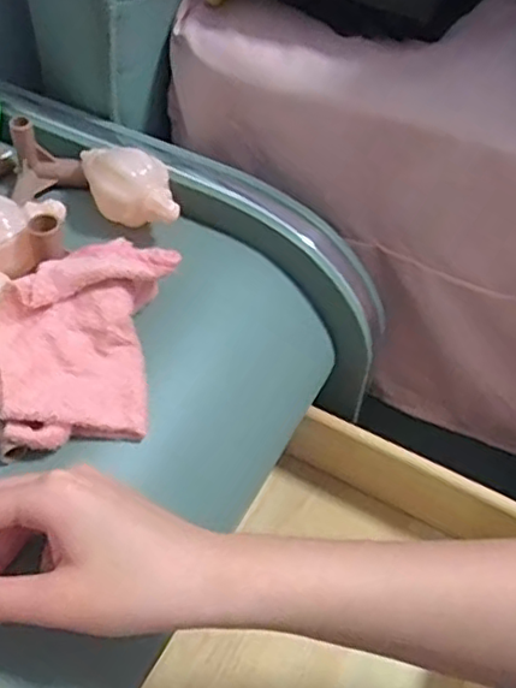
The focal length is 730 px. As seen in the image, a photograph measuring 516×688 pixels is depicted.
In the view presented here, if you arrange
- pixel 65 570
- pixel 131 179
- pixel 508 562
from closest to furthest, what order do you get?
pixel 65 570
pixel 508 562
pixel 131 179

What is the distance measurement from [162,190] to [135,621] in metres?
0.273

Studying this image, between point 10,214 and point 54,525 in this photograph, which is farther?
point 10,214

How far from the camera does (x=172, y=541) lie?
31.1 centimetres

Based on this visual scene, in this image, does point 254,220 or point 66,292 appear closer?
point 66,292

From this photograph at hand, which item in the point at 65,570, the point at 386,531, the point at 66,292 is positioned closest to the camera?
the point at 65,570

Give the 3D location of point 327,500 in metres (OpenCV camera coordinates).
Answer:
(0.056, 0.124, 0.589)

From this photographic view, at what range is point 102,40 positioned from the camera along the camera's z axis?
1.616 ft

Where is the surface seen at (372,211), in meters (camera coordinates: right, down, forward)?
(0.082, -0.095, 0.514)

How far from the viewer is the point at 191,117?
1.800ft

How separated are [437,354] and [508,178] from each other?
16.3 centimetres

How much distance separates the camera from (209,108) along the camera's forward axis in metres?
0.531

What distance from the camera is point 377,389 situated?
24.46 inches

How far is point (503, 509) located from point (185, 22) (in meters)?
0.421

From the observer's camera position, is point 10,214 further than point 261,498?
No

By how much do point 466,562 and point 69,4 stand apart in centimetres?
43.7

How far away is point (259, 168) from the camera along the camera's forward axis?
539 mm

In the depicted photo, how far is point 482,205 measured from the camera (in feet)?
1.549

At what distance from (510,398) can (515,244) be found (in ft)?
0.443

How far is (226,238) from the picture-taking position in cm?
50.5

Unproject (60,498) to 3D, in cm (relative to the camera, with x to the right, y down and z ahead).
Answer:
(-8.2, 6.4, 30.7)

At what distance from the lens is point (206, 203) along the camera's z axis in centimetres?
49.4

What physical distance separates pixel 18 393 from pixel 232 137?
0.862 feet
